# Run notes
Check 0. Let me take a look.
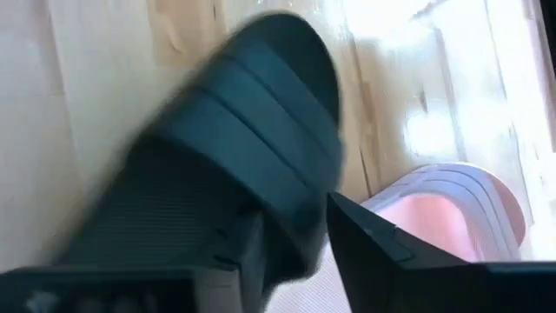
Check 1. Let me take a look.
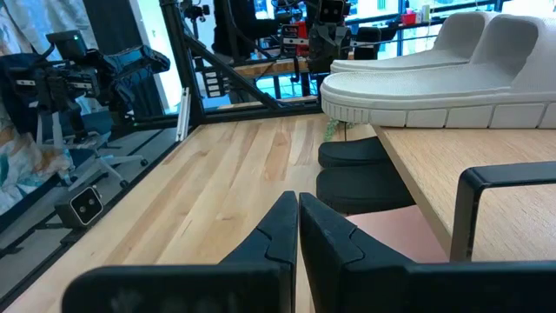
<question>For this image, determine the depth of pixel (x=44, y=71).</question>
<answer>76.4 cm.</answer>
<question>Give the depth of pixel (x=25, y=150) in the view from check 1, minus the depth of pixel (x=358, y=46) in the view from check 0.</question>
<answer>205.8 cm.</answer>
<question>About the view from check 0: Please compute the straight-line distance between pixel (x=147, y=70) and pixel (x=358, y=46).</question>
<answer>15.6 cm.</answer>
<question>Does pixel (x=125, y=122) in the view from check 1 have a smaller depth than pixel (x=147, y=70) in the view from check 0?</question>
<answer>No.</answer>
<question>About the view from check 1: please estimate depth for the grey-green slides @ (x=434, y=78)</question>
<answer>22.5 cm.</answer>
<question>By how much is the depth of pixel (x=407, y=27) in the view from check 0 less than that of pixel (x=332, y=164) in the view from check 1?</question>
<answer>18.2 cm.</answer>
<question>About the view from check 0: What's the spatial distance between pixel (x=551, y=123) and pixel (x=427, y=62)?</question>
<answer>23.7 cm.</answer>
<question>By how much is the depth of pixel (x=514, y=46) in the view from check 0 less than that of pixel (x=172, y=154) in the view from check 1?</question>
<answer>29.0 cm.</answer>
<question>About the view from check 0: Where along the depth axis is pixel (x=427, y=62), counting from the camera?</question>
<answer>25.9 cm.</answer>
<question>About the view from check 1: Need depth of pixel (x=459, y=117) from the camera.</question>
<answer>18.7 cm.</answer>
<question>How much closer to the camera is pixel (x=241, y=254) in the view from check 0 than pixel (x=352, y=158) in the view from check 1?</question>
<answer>36.2 cm.</answer>
